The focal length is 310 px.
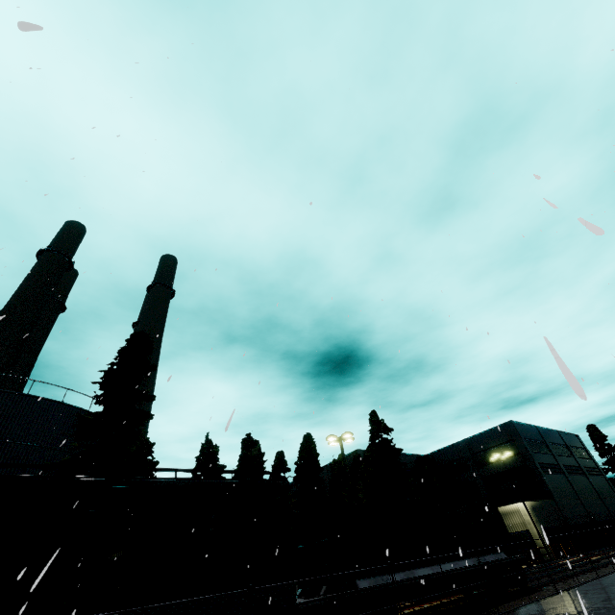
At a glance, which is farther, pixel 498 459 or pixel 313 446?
pixel 498 459

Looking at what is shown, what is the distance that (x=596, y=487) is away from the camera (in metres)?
47.2

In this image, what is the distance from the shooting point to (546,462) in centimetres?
4331

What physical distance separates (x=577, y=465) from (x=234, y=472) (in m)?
61.7

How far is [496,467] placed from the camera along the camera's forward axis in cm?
4462

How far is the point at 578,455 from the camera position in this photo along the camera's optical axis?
5206 centimetres

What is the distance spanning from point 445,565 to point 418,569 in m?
1.73

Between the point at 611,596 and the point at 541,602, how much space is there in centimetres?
251

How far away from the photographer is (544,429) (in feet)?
164

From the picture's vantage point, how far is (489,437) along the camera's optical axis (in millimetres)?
46500

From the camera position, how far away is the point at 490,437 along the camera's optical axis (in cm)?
4638

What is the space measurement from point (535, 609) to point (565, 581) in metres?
8.15

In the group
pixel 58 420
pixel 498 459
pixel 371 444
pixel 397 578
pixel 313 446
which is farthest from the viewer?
pixel 498 459

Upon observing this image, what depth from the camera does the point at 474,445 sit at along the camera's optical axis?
4797 cm

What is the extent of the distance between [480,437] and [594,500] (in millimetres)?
17114

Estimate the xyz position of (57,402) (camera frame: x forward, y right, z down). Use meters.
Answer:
(21.97, -17.88, 6.76)

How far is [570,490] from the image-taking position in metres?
42.3

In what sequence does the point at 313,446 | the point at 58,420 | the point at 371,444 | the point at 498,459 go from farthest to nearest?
the point at 498,459 → the point at 313,446 → the point at 371,444 → the point at 58,420

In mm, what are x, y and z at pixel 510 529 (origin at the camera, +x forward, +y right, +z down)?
(34688, 22926, 25094)

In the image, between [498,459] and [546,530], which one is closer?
[546,530]

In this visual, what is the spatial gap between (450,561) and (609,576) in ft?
35.3

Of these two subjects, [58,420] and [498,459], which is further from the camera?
[498,459]

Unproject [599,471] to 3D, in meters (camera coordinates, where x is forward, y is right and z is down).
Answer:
(52.41, 49.70, 27.92)
